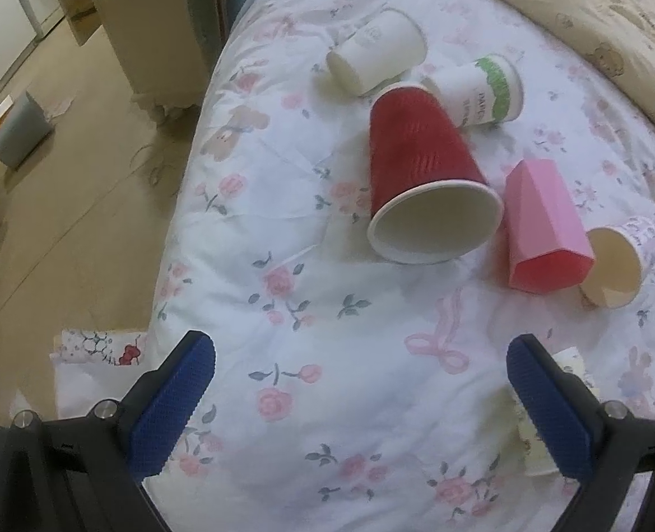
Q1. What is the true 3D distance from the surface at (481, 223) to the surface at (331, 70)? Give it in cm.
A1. ~21.1 centimeters.

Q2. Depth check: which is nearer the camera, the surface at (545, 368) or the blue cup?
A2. I can't spot any blue cup.

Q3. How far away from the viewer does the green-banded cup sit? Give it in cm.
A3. ~25.2 centimeters.

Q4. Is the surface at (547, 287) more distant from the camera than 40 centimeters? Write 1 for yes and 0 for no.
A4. 0

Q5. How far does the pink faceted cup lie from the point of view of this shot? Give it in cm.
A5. ~20.0 centimeters.

